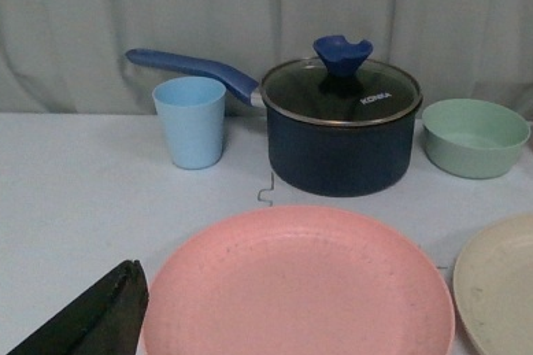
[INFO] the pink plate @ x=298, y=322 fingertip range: 33.8 cm
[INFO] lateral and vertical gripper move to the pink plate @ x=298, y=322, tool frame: 1.6 cm left, 25.6 cm down
